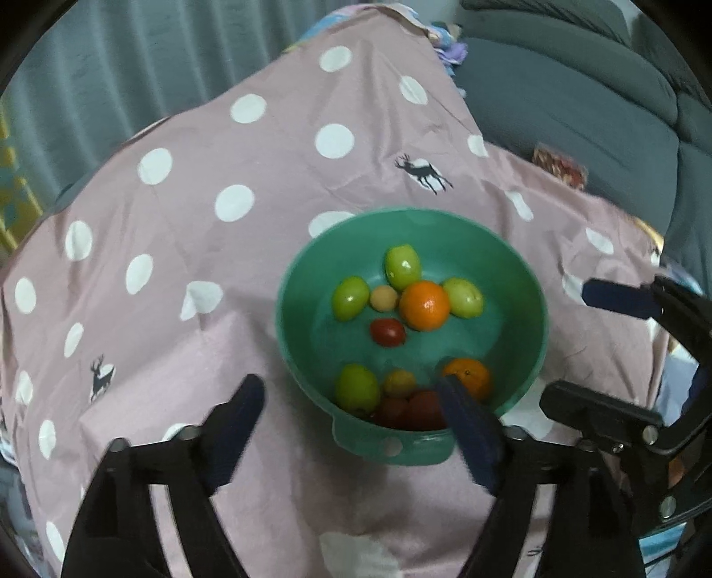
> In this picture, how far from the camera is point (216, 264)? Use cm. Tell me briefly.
34.0 centimeters or so.
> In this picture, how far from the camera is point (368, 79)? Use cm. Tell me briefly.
37.6 centimeters or so.
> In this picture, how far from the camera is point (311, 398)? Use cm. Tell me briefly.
15.1 centimeters or so.
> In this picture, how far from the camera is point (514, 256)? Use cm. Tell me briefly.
20.2 centimeters or so.
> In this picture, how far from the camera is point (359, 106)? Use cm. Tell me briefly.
39.8 centimeters or so.
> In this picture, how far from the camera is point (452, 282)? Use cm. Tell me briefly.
24.7 centimeters or so.
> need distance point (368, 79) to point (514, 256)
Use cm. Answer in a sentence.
That's roughly 42.2 centimeters.
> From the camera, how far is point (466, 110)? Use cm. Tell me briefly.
Roughly 43.8 centimeters.
